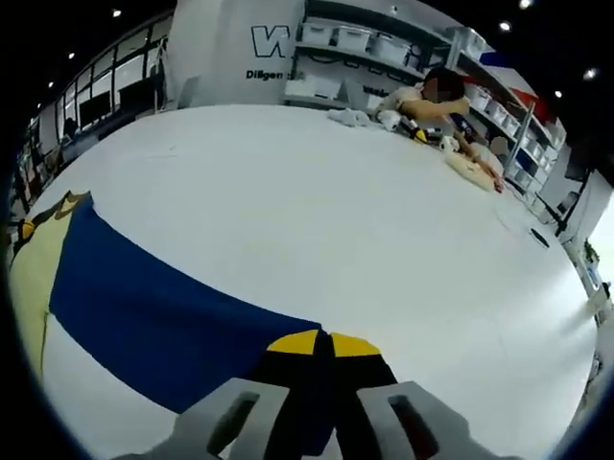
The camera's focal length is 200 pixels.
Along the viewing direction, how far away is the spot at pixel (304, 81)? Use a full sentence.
From the lens, the spot at pixel (304, 81) is about 144.2 centimetres away.
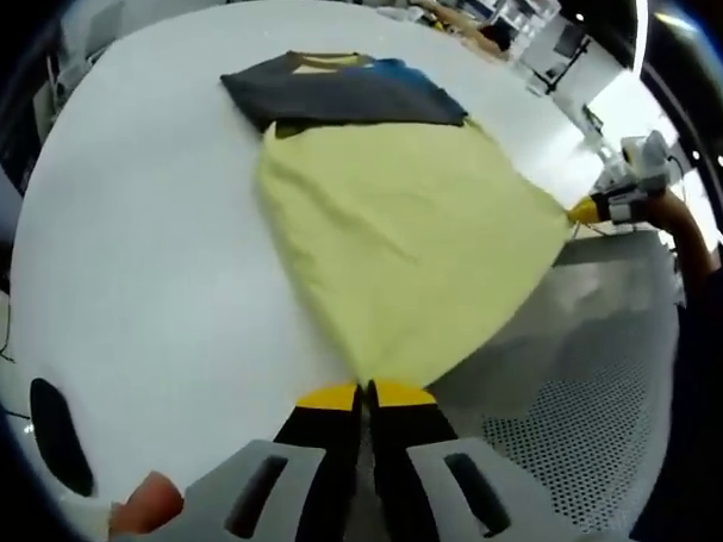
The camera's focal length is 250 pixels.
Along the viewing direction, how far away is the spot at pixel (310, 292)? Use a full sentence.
From the lens, the spot at pixel (310, 292) is about 16.4 centimetres away.
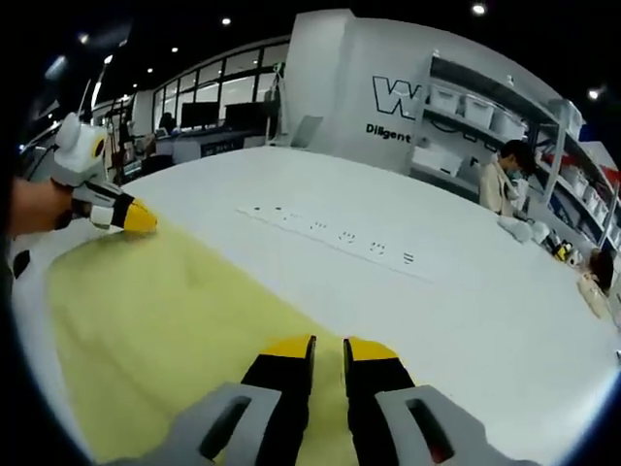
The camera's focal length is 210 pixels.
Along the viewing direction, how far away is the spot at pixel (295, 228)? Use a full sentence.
From the lens, the spot at pixel (295, 228) is about 26.7 centimetres away.
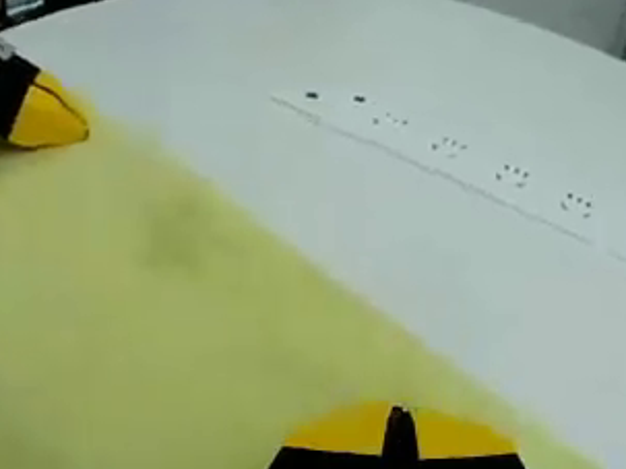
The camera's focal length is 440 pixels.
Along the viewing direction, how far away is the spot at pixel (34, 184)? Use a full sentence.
From the lens, the spot at pixel (34, 184) is about 18.4 centimetres away.
